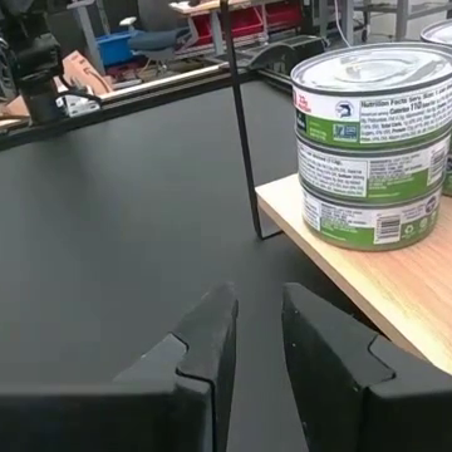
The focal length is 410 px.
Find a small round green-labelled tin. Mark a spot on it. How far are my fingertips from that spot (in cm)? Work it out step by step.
Where the fingertips would meet: at (261, 296), depth: about 10.9 cm
Small round green-labelled tin: at (364, 227), depth: about 22.3 cm
Forward = object depth - fingertip depth = 22.3 - 10.9 = 11.4 cm
Right of the fingertips: about 6.7 cm
Down from the fingertips: about -1.8 cm
Total distance = sqrt(forward^2 + right^2 + down^2) = sqrt(11.4^2 + 6.7^2 + (-1.8)^2) = 13.3 cm
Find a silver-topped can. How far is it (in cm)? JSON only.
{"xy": [376, 89], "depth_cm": 18.5}
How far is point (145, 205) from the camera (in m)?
0.41
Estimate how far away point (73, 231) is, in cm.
39.5
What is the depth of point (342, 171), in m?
0.21
